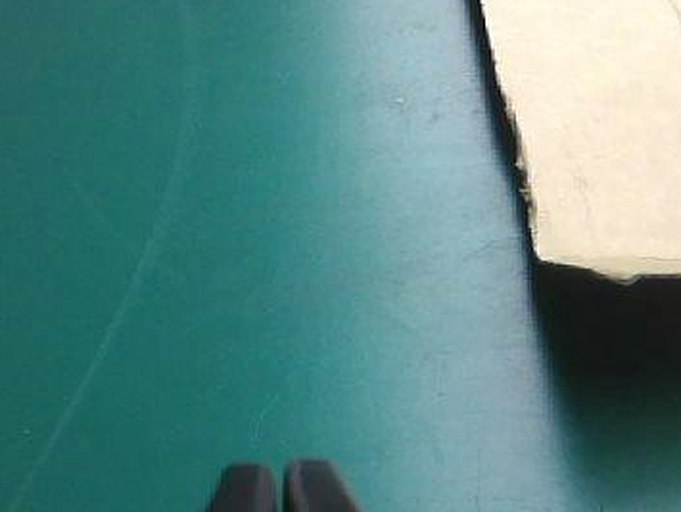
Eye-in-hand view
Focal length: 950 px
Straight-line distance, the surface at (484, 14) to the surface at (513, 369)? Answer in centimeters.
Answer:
about 23.7 cm
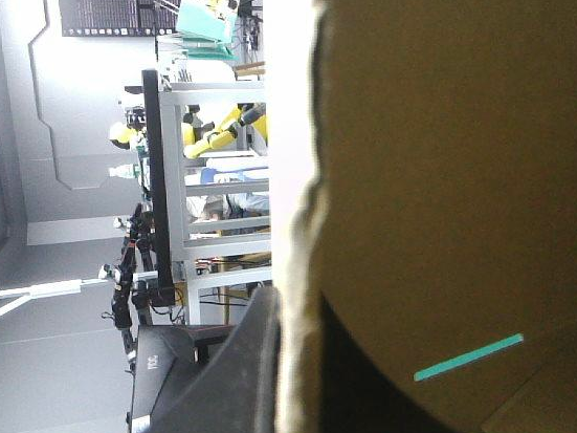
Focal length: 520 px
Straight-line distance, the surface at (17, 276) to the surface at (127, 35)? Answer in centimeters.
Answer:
about 250.4 cm
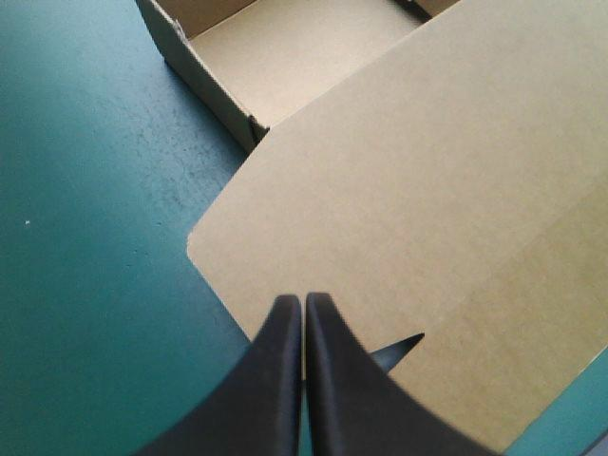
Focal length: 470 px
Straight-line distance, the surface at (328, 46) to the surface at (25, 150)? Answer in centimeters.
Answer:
about 31.2 cm
